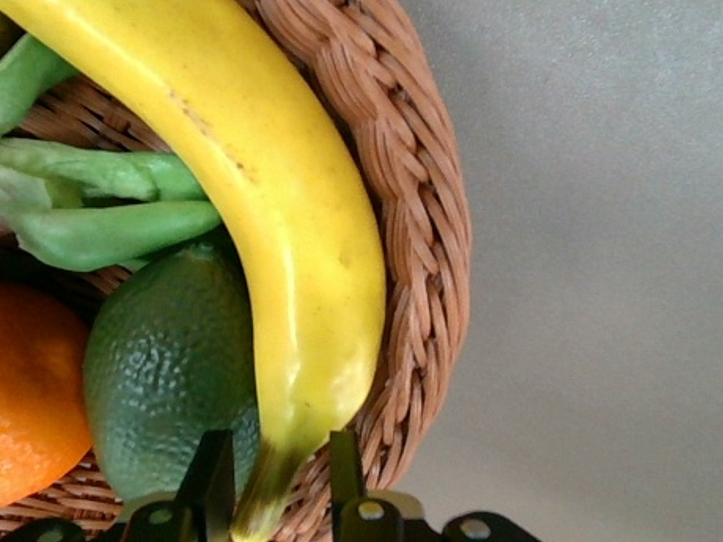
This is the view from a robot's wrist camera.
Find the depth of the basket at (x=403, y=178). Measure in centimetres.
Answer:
14.5 centimetres.
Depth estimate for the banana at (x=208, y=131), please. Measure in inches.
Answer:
5.7 inches.
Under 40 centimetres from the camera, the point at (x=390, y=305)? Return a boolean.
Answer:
True
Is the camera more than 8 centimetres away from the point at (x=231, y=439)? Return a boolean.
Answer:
True
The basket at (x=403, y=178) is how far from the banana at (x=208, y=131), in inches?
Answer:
1.9 inches.
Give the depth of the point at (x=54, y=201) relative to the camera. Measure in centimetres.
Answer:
16.0 centimetres.
